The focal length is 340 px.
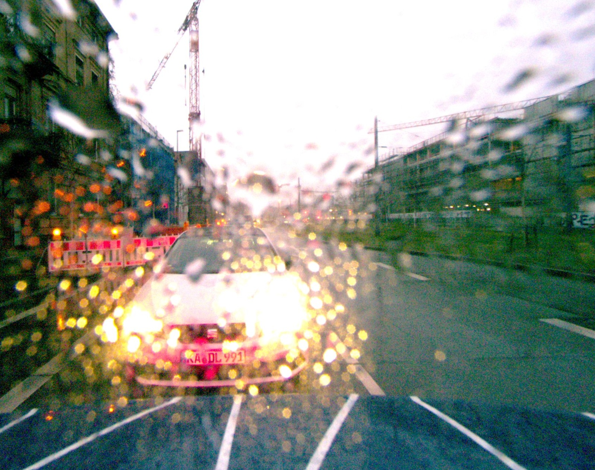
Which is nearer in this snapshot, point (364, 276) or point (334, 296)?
point (334, 296)

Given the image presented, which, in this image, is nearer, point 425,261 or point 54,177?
point 425,261

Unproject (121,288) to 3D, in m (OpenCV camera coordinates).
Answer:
(-5.67, 1.70, 10.17)

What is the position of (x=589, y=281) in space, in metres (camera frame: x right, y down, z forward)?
(5.96, 0.95, 8.39)

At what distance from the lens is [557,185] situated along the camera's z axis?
5781 centimetres

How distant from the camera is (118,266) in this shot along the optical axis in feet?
33.3

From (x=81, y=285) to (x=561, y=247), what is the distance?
21.9 m

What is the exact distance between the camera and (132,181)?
73.6ft

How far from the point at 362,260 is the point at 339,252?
2.61m

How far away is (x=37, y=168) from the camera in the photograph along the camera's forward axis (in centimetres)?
1350

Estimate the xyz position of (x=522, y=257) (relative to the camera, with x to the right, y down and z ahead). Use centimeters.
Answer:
(776, 78, 1378)

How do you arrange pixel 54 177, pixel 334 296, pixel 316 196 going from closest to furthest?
1. pixel 334 296
2. pixel 54 177
3. pixel 316 196

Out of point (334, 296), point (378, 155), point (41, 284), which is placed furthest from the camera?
point (378, 155)

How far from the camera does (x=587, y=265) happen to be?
1229 centimetres

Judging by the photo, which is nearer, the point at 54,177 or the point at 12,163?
the point at 12,163

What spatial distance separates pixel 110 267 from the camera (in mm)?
10062

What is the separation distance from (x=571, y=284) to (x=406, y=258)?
5.51 metres

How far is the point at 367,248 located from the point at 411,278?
6994 mm

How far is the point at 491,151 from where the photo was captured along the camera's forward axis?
70.7m

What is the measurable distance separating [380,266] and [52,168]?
1445 cm

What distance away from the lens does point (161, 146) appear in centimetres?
3108

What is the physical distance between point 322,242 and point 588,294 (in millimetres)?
13294

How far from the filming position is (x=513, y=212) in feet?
189
